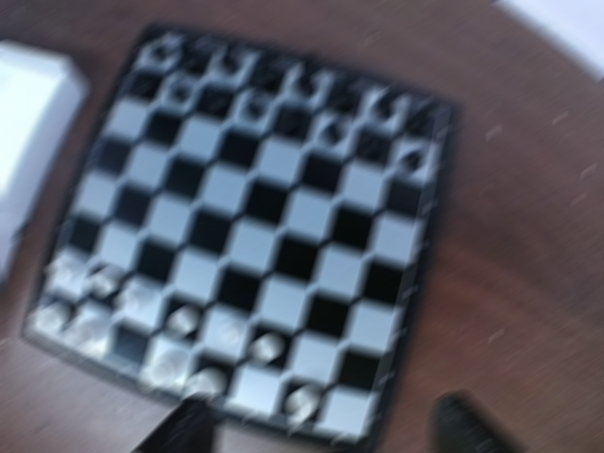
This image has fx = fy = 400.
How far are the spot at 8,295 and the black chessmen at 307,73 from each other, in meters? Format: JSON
{"answer_m": 0.303}
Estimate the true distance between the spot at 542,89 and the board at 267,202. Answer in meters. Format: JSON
{"answer_m": 0.289}
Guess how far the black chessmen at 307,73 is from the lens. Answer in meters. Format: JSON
{"answer_m": 0.269}
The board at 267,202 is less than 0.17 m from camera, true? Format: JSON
{"answer": false}
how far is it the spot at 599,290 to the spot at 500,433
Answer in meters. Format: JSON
{"answer_m": 0.324}
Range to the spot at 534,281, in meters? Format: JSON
{"answer_m": 0.295}
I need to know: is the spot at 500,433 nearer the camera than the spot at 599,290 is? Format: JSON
{"answer": true}
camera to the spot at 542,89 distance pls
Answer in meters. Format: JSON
{"answer_m": 0.329}
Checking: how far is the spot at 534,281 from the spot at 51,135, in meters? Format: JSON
{"answer_m": 0.421}
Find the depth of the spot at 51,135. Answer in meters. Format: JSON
{"answer_m": 0.281}
